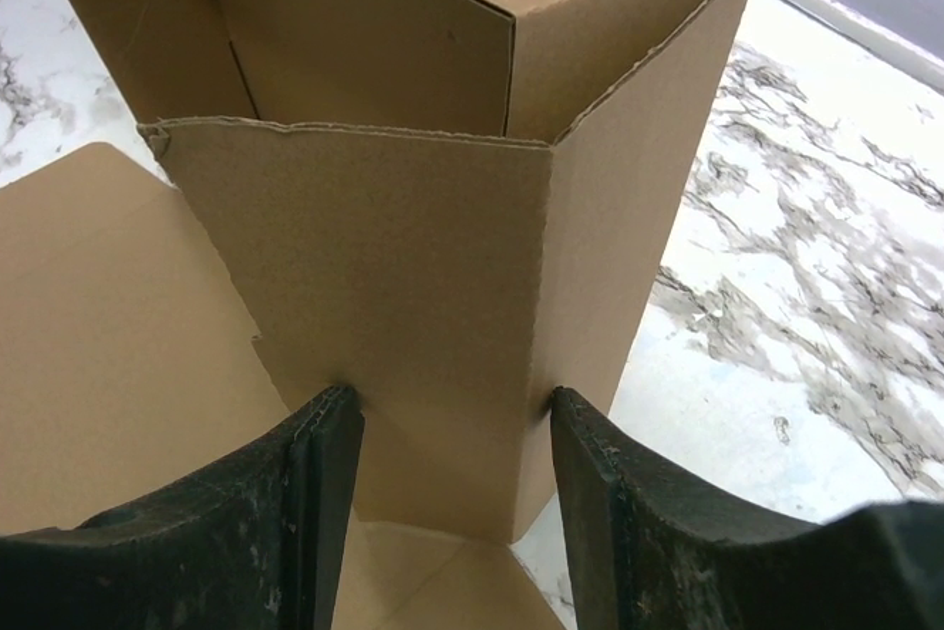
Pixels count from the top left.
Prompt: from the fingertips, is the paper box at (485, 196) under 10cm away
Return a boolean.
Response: True

